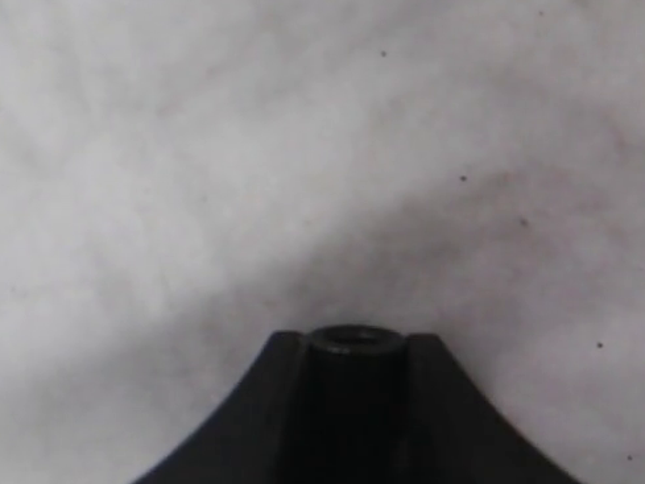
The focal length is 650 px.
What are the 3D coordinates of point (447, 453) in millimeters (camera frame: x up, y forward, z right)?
(-26, 80, 15)

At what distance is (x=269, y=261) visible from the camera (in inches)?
4.68

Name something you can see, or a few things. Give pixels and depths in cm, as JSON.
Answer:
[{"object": "sleeve", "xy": [355, 431], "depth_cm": 10.5}]

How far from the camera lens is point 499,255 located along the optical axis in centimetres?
11.7

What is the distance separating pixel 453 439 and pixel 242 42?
74 mm

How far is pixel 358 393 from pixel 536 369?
0.119 ft

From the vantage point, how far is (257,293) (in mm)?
120

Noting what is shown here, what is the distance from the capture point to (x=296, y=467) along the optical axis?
0.340ft

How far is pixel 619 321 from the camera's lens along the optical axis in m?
0.117

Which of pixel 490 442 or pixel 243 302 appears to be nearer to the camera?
pixel 490 442

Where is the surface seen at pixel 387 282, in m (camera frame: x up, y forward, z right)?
(-0.007, 0.118, 0.012)

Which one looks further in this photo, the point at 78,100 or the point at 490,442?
the point at 78,100

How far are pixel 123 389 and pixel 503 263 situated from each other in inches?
2.87

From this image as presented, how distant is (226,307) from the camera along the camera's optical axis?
0.120 meters

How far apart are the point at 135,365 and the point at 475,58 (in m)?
0.083

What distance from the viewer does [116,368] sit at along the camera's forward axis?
12.3cm

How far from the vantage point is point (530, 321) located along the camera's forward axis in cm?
11.8
